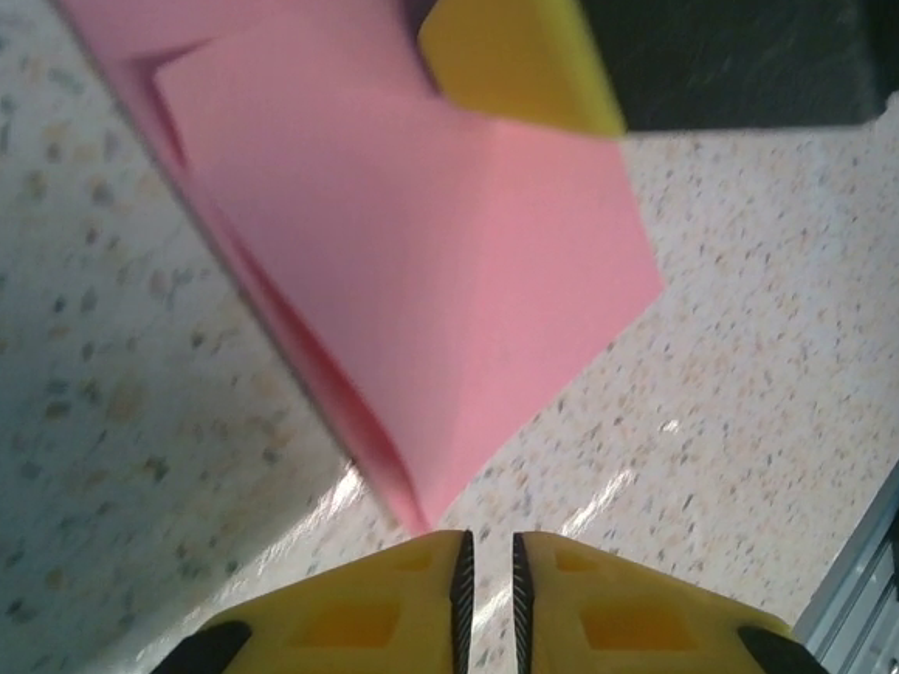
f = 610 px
what's the forward distance to the pink sheet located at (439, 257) from the fingertips along the approach axis
Measure in mm. Just the number.
45
gripper to the pink sheet: go left or go right?
left
Vertically, in the tool's frame, how far is it from the tool tip's line to the pink sheet? Measure in mm. Just the number. Positive means down.
-33
